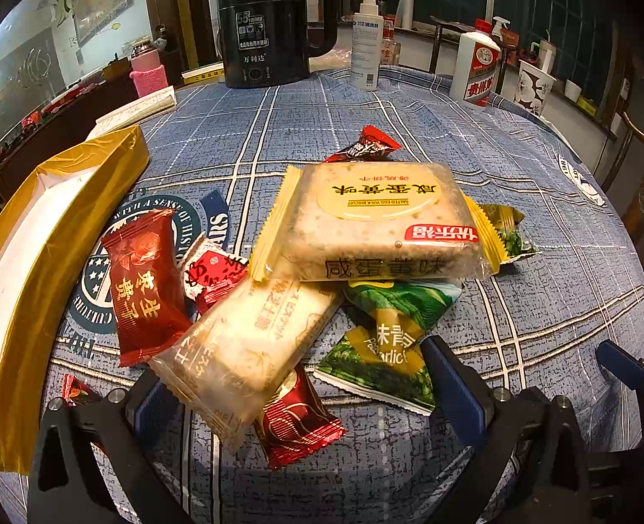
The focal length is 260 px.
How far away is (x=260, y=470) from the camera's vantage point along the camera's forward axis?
78 millimetres

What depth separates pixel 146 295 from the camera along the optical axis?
0.090m

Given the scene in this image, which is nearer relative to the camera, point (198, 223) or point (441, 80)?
point (198, 223)

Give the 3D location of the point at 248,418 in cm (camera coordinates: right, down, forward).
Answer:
(-2.6, 5.6, 7.9)

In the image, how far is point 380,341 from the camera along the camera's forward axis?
3.59 inches

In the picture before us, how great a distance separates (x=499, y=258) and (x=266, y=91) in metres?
0.386

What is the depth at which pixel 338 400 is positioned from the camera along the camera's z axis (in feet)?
0.326

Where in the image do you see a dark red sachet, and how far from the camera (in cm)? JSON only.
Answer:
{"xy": [299, 422], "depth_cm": 8.7}

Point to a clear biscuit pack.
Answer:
(246, 350)

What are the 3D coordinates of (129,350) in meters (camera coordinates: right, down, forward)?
(-0.086, 0.040, 0.088)

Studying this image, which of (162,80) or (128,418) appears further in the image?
(162,80)

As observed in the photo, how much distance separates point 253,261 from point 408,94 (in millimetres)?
393

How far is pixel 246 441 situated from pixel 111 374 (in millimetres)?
82

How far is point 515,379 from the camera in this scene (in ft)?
0.329

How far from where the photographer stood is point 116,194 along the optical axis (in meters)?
0.163

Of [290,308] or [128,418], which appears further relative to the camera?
[290,308]

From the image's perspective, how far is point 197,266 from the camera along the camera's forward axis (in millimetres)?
122

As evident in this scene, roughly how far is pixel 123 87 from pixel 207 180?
1384 millimetres

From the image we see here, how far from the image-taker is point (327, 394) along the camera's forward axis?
101 millimetres
